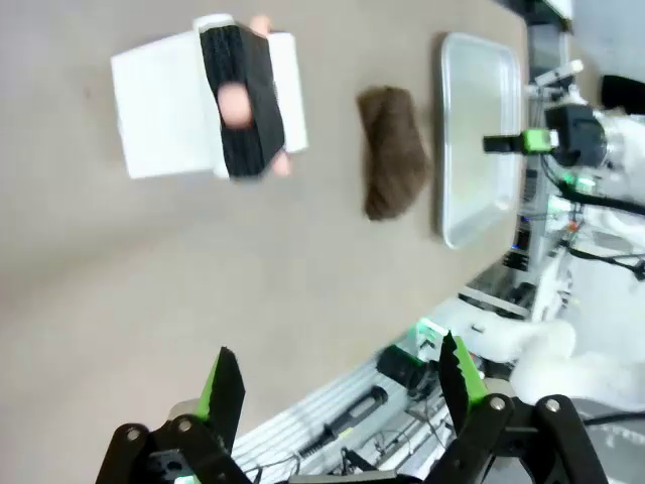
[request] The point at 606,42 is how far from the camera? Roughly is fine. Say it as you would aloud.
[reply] Two thousand two hundred fifty millimetres.
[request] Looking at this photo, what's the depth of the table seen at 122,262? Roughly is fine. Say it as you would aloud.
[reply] Two hundred eighty millimetres.
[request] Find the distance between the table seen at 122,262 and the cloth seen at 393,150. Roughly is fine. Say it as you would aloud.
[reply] Three hundred twenty-one millimetres.
